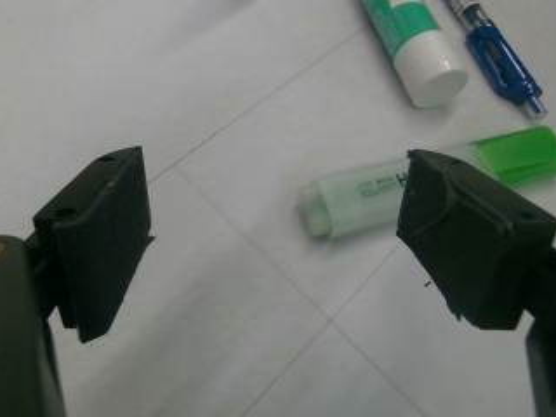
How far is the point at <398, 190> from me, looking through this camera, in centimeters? 15.5 cm.
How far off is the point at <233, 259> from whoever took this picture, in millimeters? 150 mm.
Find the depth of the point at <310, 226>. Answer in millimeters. 152 mm.
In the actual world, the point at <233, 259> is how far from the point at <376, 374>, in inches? 2.6 in.
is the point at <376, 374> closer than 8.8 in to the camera Yes.
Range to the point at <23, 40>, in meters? 0.189 m.
